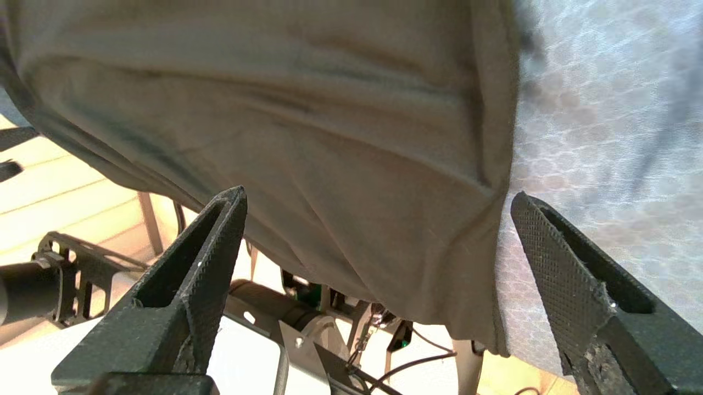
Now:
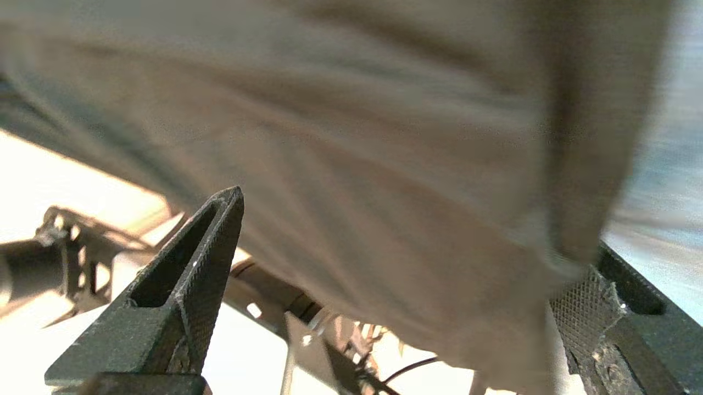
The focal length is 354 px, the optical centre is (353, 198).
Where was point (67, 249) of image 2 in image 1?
[64, 272]
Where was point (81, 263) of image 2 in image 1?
[77, 285]
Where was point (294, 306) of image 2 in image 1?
[286, 317]
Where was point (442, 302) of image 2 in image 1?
[412, 244]
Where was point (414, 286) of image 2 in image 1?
[391, 235]
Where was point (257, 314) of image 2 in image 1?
[252, 320]
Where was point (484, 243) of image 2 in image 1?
[433, 183]
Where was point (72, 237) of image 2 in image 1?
[70, 259]
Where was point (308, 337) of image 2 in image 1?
[301, 339]
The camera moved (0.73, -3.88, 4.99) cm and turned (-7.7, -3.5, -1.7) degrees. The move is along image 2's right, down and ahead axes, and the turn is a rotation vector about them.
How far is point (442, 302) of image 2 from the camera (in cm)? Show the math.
Match in image 1: (412, 244)
Lens distortion: small
Without the rotation = (412, 244) rotated by (7.7, 3.5, 1.7) degrees = (433, 198)
Shift in y = 198 - 302 = -104 px
Pixels from centre = 198 - 198 = 0 px
Depth = (focal length × move down - pixels from centre × move ahead) / shift = (354 × (-3.88) - 0 × 4.99) / (-104) = (-1373.52 - 0) / (-104) = -1373.52 / (-104) = 13.2 cm
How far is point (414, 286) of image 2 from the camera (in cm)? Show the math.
Match in image 1: (391, 235)
Lens distortion: small
Without the rotation = (391, 235) rotated by (7.7, 3.5, 1.7) degrees = (412, 189)
Shift in y = 189 - 286 = -97 px
Pixels from centre = 189 - 198 = -9 px
Depth = (focal length × move down - pixels from centre × move ahead) / shift = (354 × (-3.88) - (-9) × 4.99) / (-97) = (-1373.52 - (-44.91)) / (-97) = -1328.61 / (-97) = 13.7 cm
